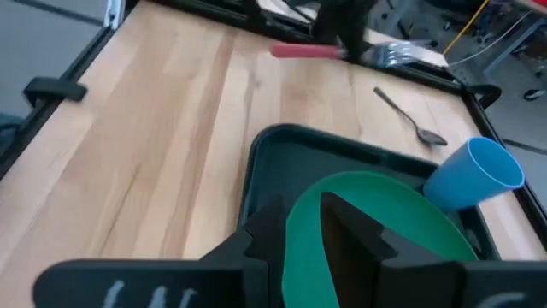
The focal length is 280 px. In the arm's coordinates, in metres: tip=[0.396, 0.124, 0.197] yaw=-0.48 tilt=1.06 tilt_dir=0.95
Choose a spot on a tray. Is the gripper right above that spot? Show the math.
Tray: pixel (299, 154)
Spot straight below the gripper: (237, 303)
Offset right in the image ~ 0.070 m
Offset up in the image ~ 0.191 m
Image right, in the arm's axes = (cos(yaw), sin(yaw)) = (cos(-0.48), sin(-0.48)) = (0.887, -0.462)
Image up, in the arm's axes = (-sin(yaw), cos(yaw)) = (0.462, 0.887)
Move = offset right * image right + offset up * image up = 0.070 * (0.887, -0.462) + 0.191 * (0.462, 0.887) = (0.150, 0.137) m
Goal = tip + move = (0.396, 0.124) + (0.150, 0.137) = (0.546, 0.261) m
Distance to move = sqrt(0.150**2 + 0.137**2) = 0.203 m
Lined up (within 0.02 m)? 0.203 >= 0.02, so no
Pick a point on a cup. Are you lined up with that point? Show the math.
Cup: pixel (479, 172)
Spot straight below the gripper: (237, 303)
Offset right in the image ~ 0.270 m
Offset up in the image ~ 0.137 m
Image right, in the arm's axes = (cos(yaw), sin(yaw)) = (cos(-0.48), sin(-0.48)) = (0.887, -0.462)
Image up, in the arm's axes = (-sin(yaw), cos(yaw)) = (0.462, 0.887)
Move = offset right * image right + offset up * image up = 0.270 * (0.887, -0.462) + 0.137 * (0.462, 0.887) = (0.303, -0.003) m
Goal = tip + move = (0.396, 0.124) + (0.303, -0.003) = (0.699, 0.121) m
Distance to move = sqrt(0.303**2 + (-0.003)**2) = 0.303 m
Lined up (within 0.02 m)? 0.303 >= 0.02, so no
